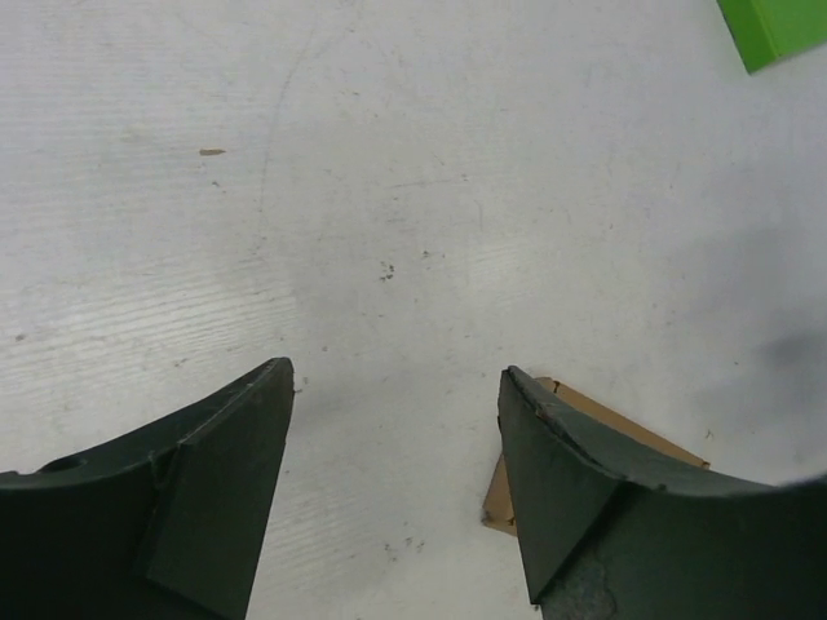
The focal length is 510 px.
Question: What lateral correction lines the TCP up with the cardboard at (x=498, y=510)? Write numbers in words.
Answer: right five centimetres

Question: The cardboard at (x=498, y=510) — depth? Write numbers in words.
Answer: twenty-nine centimetres

